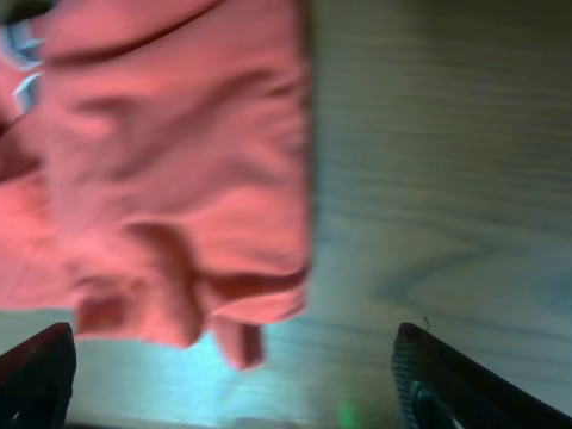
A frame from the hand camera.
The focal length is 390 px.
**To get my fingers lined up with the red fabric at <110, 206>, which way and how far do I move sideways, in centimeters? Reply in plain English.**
Laterally, the red fabric at <110, 206> lies away from the gripper tips by 5.6 centimetres to the left.

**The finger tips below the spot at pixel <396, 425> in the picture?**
No.

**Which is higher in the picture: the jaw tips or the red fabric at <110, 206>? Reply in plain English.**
In the picture, the red fabric at <110, 206> appears higher than the jaw tips.

